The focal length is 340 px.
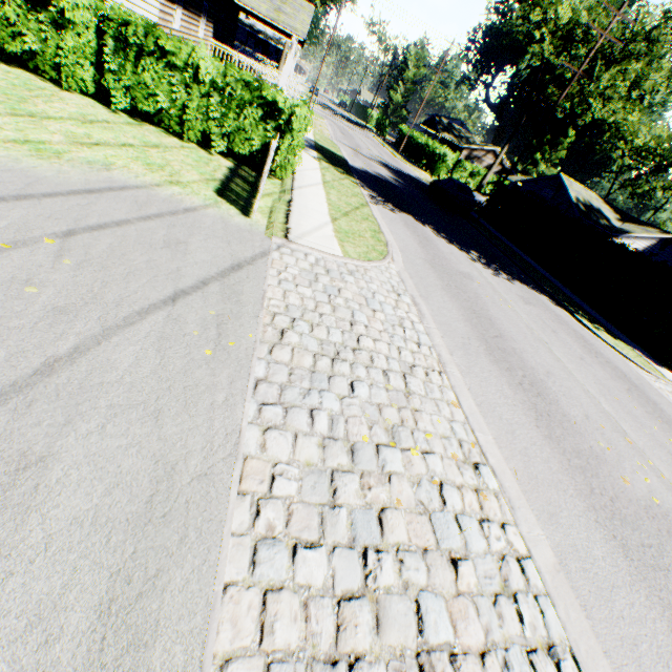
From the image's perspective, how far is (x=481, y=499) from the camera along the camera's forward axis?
12.9 ft

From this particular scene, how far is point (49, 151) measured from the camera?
6043 mm

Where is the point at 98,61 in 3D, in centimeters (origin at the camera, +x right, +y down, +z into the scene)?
(-621, -717, 877)

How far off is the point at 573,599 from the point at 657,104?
286 ft

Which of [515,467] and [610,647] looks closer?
[610,647]

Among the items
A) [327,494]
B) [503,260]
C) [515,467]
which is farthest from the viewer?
[503,260]

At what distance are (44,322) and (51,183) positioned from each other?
338cm

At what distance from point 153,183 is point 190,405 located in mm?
5647

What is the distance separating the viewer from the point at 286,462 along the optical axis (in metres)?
3.28

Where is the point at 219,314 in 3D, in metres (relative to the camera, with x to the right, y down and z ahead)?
(-1.58, -0.29, 4.59)

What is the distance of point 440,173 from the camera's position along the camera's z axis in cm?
3719

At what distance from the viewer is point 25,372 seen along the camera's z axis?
9.58ft

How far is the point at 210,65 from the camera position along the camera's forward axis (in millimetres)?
8734

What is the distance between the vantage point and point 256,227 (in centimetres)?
731

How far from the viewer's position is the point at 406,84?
7225 cm

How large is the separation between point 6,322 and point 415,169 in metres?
39.3

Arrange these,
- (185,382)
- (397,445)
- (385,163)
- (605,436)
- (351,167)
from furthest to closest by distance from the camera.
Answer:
(385,163)
(351,167)
(605,436)
(397,445)
(185,382)

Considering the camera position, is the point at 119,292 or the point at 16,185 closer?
the point at 119,292

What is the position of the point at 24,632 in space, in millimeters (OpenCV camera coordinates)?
(-1715, 1634, 1851)

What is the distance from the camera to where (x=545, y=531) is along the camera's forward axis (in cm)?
400

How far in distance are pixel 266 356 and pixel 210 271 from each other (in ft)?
6.32

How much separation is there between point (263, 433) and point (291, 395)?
65 centimetres

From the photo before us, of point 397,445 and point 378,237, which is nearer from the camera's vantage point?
point 397,445
